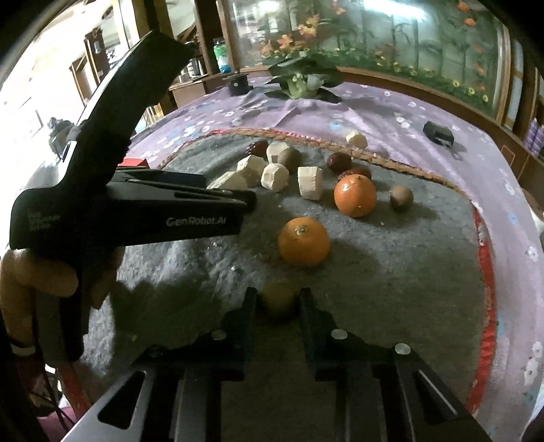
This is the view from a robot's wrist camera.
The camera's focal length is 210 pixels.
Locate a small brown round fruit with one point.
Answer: <279, 299>
